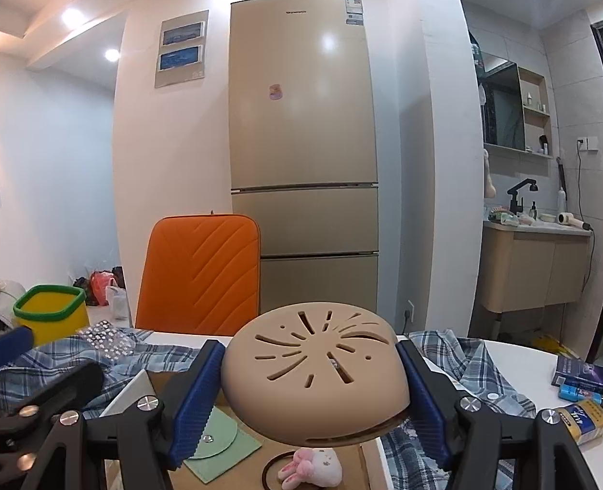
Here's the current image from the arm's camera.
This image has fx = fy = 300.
The green pouch at (218, 442) lies at roughly 22.1 cm from the camera.
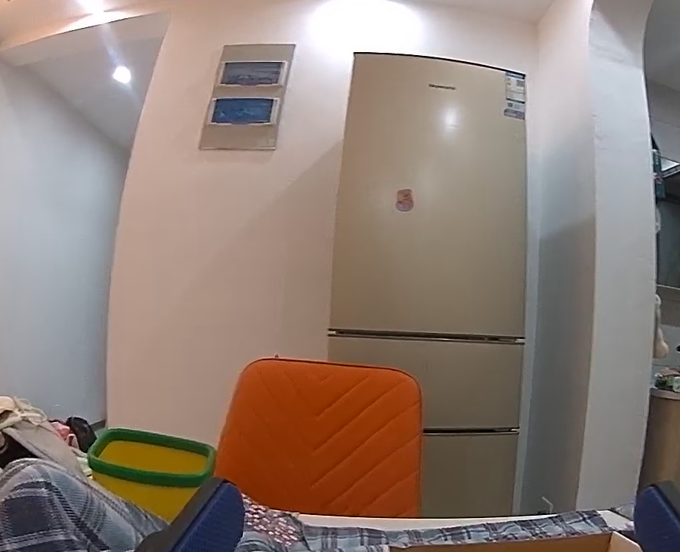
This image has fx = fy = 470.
Pixel (375, 17) lies at roughly 185.3 cm from the camera.
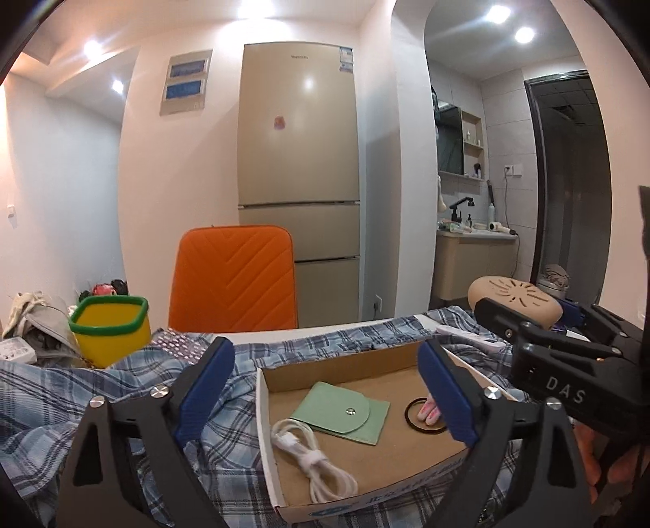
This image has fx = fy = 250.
The tall beige fridge at (298, 170) lies at roughly 97.0 cm from the camera.
